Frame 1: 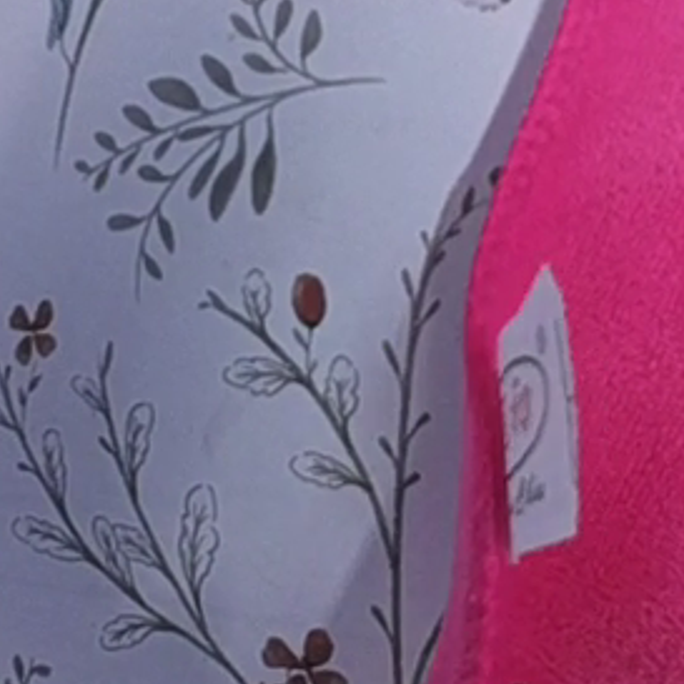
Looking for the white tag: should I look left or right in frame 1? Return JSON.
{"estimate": "right"}
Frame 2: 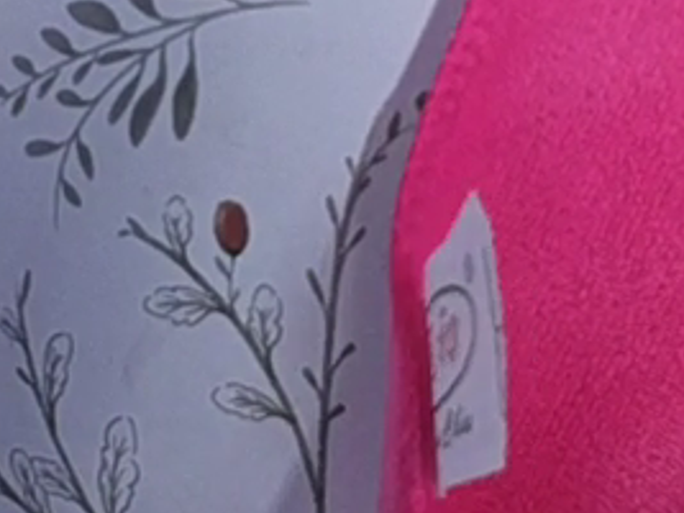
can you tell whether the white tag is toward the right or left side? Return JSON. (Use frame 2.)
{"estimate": "right"}
